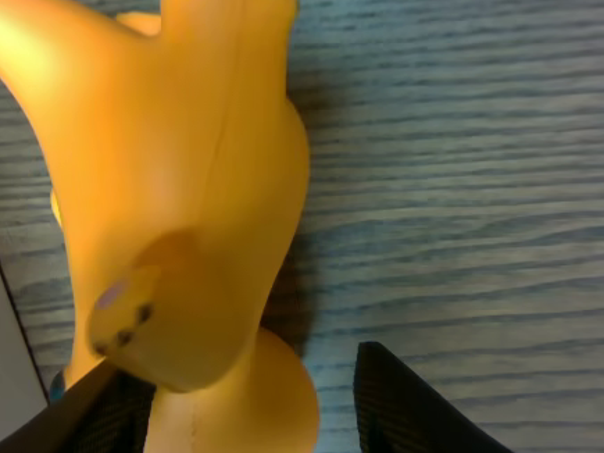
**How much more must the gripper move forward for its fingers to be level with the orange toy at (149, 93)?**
1.0 cm

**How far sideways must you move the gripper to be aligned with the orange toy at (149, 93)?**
Left: 1.7 cm

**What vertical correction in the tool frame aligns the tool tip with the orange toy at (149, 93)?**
Up: 5.5 cm

